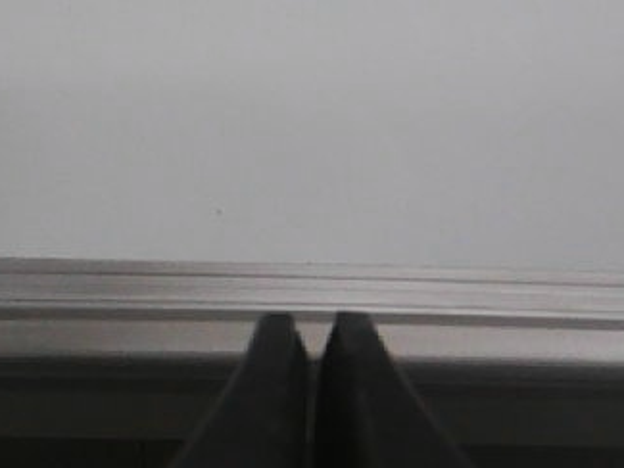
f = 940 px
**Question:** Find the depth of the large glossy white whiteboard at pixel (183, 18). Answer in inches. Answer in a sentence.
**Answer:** The distance from the camera to the large glossy white whiteboard at pixel (183, 18) is 7.4 inches.

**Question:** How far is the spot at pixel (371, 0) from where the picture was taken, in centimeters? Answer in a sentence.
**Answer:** The distance from the camera to the spot at pixel (371, 0) is 19.0 centimeters.

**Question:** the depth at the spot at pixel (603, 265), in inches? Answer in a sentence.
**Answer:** The distance from the camera to the spot at pixel (603, 265) is 7.5 inches.

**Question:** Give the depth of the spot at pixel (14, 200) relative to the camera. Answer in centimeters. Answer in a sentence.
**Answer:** The spot at pixel (14, 200) sits 18.7 centimeters from the camera.

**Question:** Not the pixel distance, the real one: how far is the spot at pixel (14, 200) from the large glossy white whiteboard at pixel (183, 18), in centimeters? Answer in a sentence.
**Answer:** The estimated distance from the large glossy white whiteboard at pixel (183, 18) to the spot at pixel (14, 200) is 4.9 centimeters.

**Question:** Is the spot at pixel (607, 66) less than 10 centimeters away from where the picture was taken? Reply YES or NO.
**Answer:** NO

